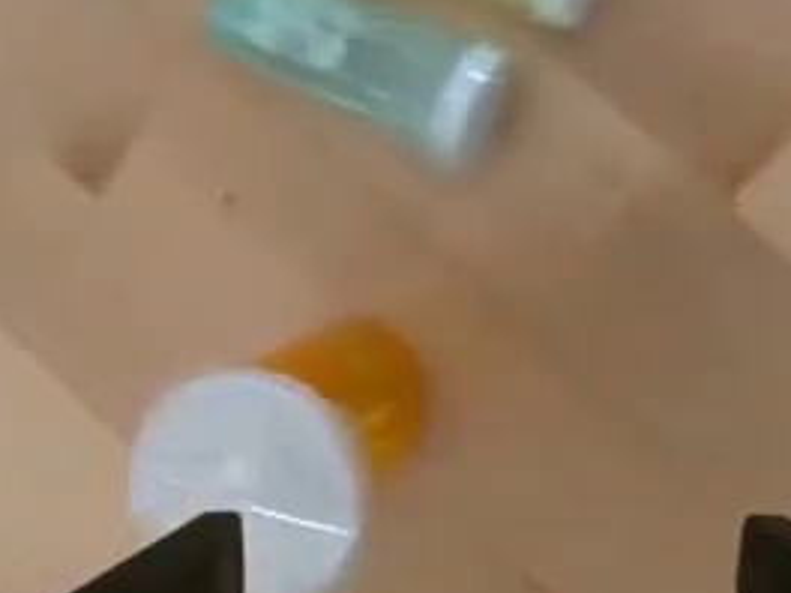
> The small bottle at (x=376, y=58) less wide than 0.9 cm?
nope
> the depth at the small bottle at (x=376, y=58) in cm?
Approximately 19.0 cm.
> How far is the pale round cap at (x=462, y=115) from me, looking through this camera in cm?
Around 18.3 cm.
